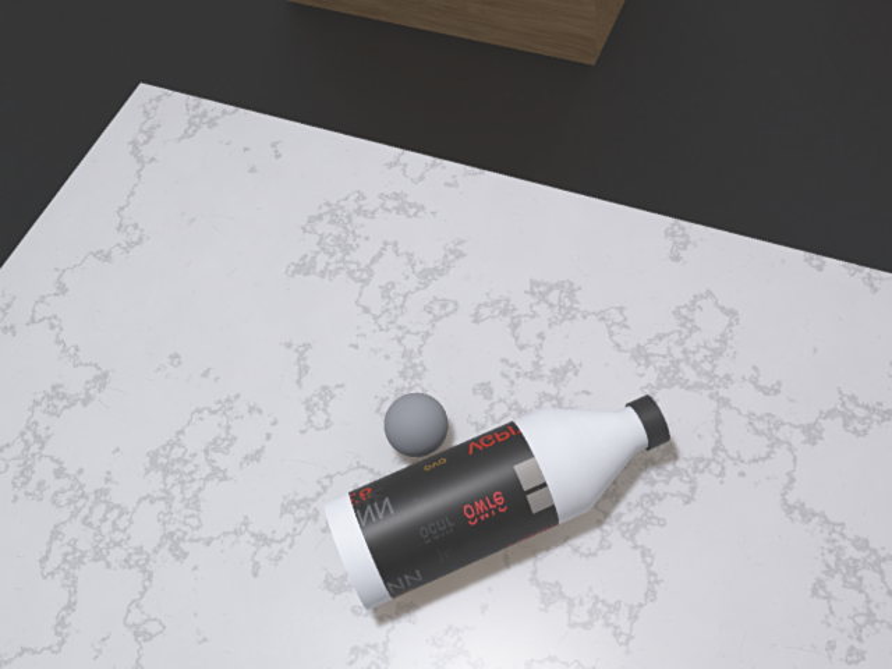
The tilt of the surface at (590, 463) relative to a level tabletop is 44°.
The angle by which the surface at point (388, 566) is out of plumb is 42°.
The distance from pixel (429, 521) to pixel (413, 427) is 7.3 cm.
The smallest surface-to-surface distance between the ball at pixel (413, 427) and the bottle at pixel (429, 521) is 1.3 cm.
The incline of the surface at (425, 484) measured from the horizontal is 13°.
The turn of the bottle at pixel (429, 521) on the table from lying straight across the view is 22°.
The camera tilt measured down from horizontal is 59°.
